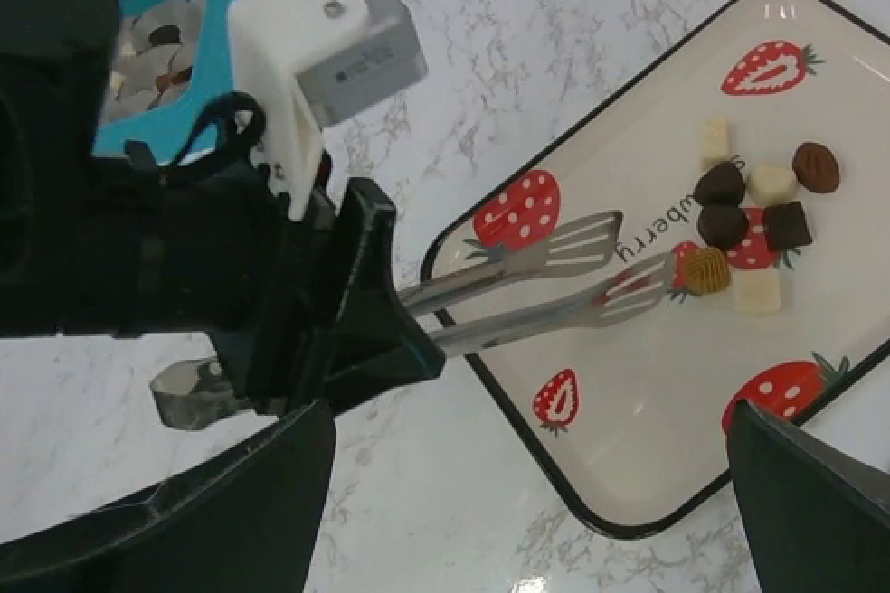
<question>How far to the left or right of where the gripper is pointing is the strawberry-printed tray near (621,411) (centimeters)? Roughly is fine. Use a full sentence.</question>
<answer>Relative to the jaws, the side-to-side position of the strawberry-printed tray near (621,411) is 6 centimeters to the right.</answer>
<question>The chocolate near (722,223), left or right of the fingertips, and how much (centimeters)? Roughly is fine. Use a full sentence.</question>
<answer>Relative to the jaws, the side-to-side position of the chocolate near (722,223) is 12 centimeters to the right.</answer>
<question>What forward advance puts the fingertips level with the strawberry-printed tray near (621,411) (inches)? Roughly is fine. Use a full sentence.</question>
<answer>Projected onto the approach axis, the distance from the fingertips to the strawberry-printed tray near (621,411) comes to 6 inches.</answer>
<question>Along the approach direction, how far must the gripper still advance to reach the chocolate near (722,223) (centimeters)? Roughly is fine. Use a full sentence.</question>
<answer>Looking down the gripper's axis, the fingertips are behind the chocolate near (722,223) by 26 centimeters.</answer>
